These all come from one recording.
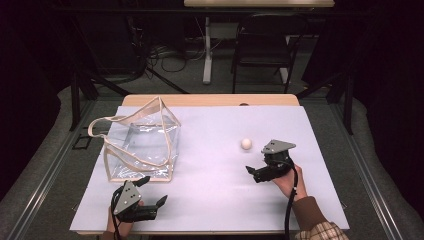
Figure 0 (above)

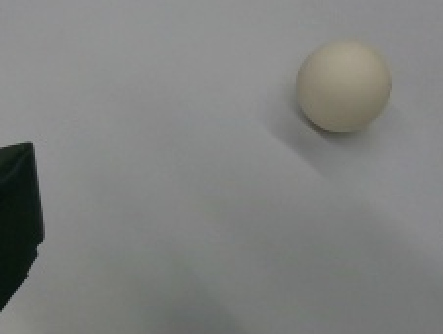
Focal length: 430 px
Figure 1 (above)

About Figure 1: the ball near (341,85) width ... 1.5 inches
